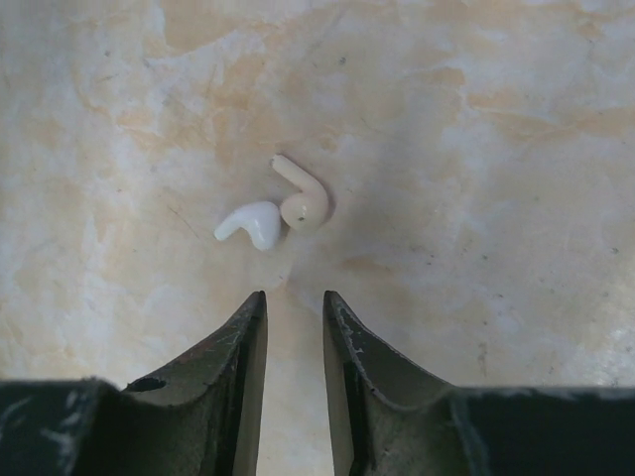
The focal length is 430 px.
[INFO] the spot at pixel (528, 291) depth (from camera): 141 mm.
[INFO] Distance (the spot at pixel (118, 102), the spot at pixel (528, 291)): 183 mm.
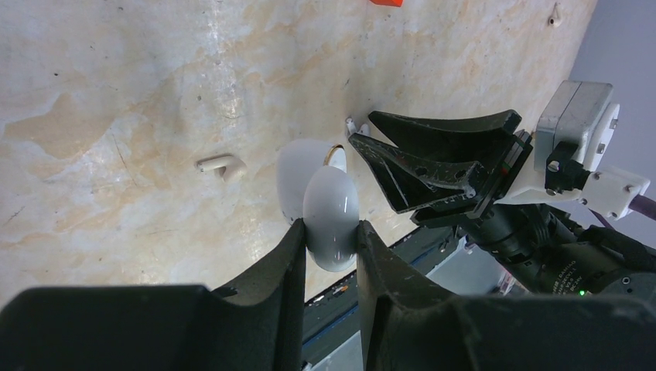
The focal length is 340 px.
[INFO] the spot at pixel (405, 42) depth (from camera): 301 mm.
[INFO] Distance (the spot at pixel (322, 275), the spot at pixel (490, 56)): 336 mm.
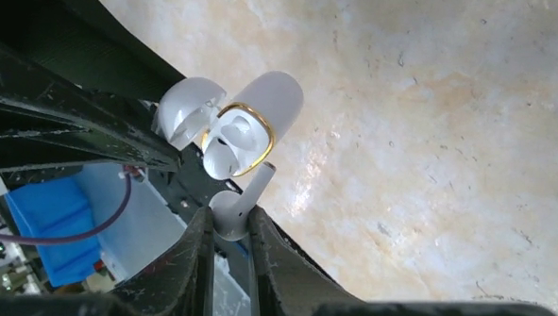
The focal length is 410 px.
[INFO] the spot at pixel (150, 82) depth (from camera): 151 mm.
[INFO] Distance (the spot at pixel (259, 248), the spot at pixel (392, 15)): 143 mm.
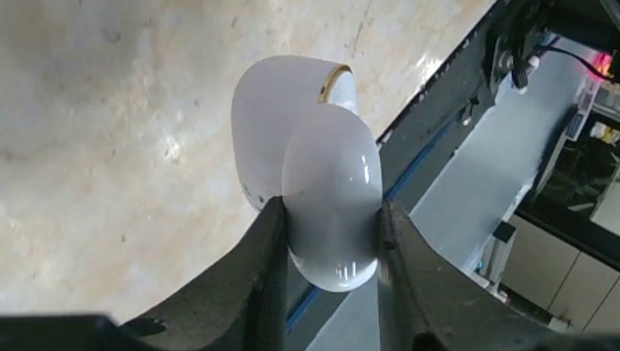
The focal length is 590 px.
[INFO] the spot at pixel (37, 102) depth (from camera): 149 mm.
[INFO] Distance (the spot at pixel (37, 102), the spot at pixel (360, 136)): 81 mm.
